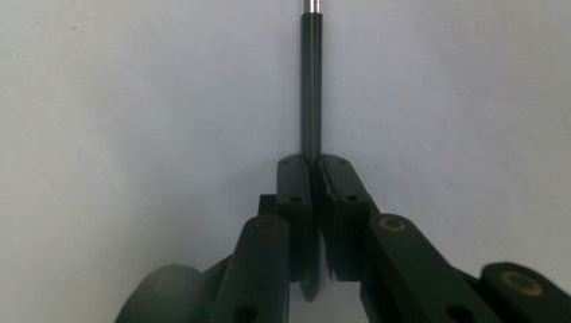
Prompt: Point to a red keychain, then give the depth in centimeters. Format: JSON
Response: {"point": null, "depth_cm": null}

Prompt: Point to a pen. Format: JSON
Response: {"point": [310, 81]}

